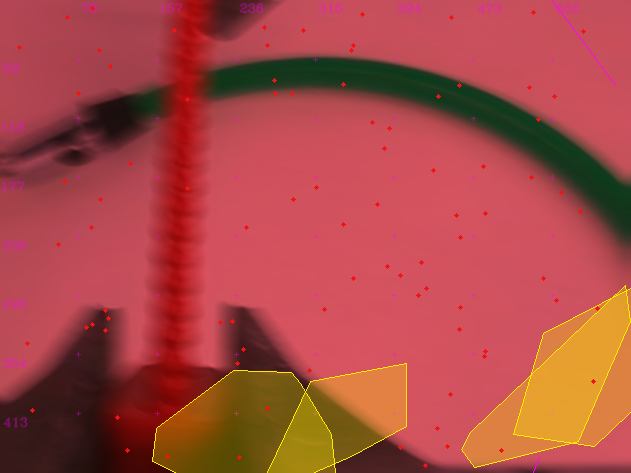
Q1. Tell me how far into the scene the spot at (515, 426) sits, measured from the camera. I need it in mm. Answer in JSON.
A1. {"answer_mm": 269}

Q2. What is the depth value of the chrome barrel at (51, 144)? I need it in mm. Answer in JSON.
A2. {"answer_mm": 308}

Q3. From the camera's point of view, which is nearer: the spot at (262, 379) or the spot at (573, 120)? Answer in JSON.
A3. {"answer": "spot at (262, 379)"}

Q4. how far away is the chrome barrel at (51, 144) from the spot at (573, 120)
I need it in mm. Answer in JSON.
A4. {"answer_mm": 205}

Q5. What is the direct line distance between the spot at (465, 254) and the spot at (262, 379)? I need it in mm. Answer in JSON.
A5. {"answer_mm": 200}

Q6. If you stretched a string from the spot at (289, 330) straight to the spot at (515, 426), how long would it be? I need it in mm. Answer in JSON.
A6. {"answer_mm": 81}

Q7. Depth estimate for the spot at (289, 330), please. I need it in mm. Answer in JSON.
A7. {"answer_mm": 287}

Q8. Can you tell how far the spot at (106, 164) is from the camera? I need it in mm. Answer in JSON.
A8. {"answer_mm": 322}

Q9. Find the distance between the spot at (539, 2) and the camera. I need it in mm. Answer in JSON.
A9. {"answer_mm": 338}

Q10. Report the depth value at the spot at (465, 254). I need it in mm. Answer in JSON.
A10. {"answer_mm": 294}

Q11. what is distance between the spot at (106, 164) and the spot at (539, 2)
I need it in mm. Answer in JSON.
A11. {"answer_mm": 192}

